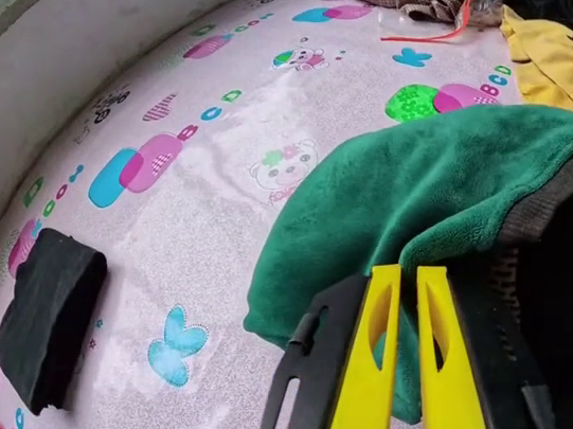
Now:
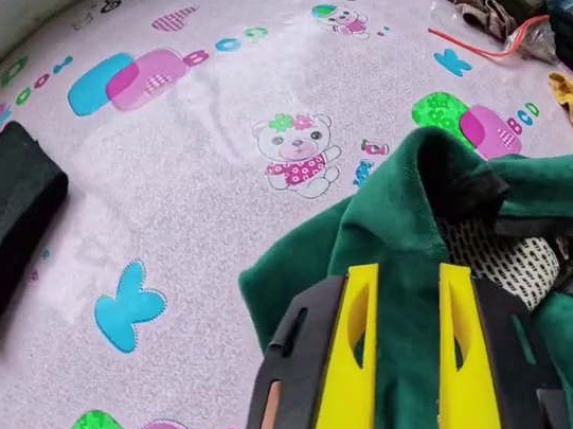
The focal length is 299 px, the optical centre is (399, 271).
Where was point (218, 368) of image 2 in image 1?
[263, 378]
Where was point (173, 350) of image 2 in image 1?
[220, 372]
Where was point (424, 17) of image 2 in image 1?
[374, 30]
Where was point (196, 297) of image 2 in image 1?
[232, 320]
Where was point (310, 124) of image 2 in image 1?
[297, 151]
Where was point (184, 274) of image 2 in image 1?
[219, 305]
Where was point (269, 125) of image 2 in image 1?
[263, 163]
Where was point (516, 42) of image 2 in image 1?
[464, 19]
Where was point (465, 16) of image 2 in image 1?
[411, 15]
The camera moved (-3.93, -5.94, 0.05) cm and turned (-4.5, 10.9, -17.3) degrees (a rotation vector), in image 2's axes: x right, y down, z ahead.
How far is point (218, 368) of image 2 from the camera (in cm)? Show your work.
Match in image 1: (263, 378)
Lens distortion: too large to triangulate
Depth by eye ≈ 25.4 cm
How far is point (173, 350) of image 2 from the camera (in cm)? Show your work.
Match in image 1: (220, 372)
Lens distortion: too large to triangulate
Depth by eye ≈ 24.2 cm
